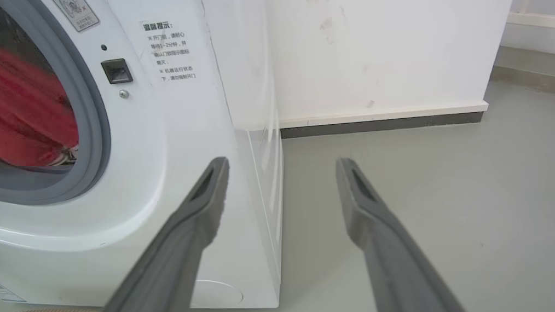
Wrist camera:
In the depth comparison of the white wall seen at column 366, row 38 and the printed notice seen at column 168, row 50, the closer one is the printed notice.
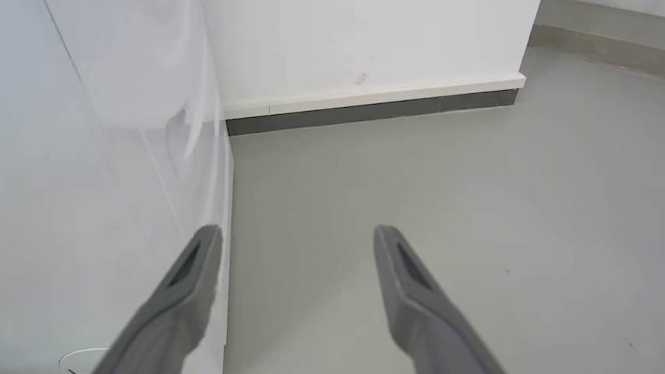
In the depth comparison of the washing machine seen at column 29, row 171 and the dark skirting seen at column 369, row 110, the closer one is the washing machine.
